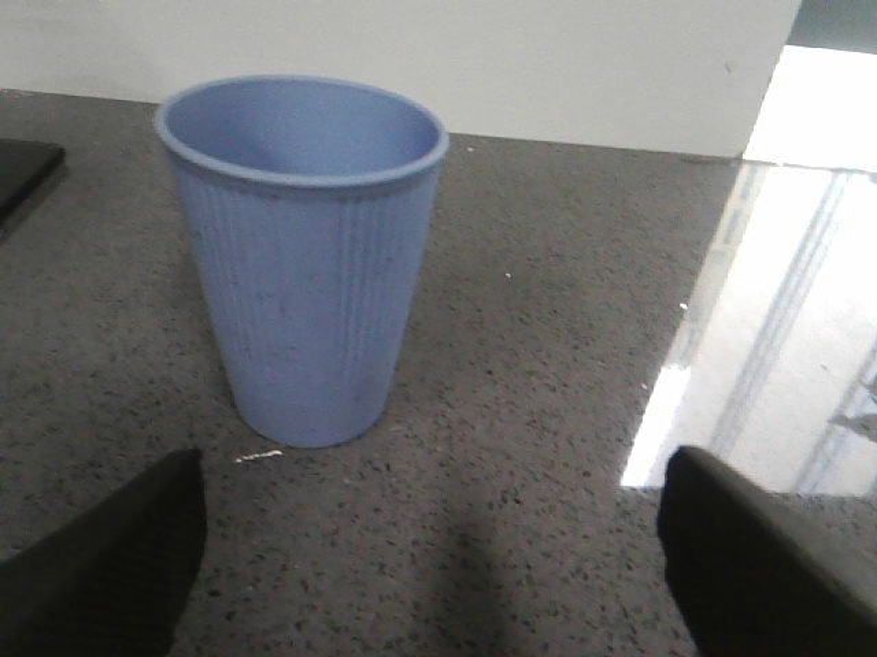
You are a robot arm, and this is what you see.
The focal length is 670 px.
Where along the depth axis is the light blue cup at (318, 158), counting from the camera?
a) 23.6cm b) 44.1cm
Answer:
a
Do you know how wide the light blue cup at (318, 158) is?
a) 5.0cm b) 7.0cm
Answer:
b
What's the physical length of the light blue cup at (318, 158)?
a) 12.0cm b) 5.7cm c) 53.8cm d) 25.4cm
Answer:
a
